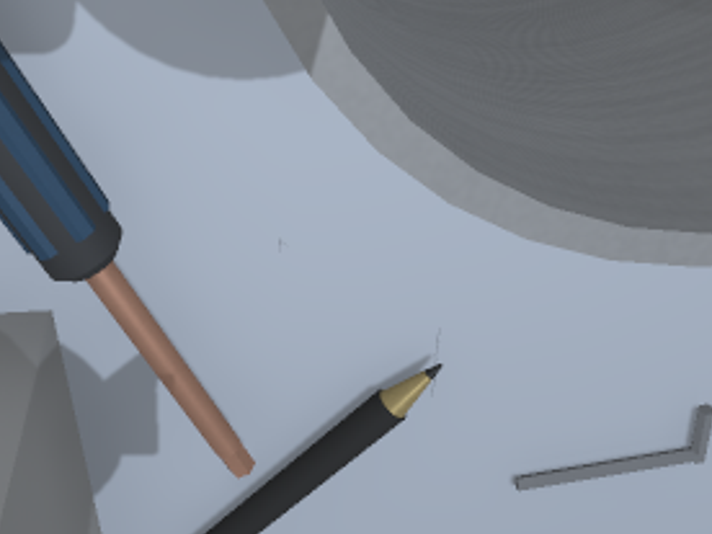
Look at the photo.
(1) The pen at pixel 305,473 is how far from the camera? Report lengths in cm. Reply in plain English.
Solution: 21.8 centimetres or so.
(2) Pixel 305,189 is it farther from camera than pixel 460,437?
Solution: no
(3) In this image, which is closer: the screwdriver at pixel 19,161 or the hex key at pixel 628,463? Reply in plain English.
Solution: The screwdriver is nearer.
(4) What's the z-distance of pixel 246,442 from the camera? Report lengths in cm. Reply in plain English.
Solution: That's 22.1 centimetres.
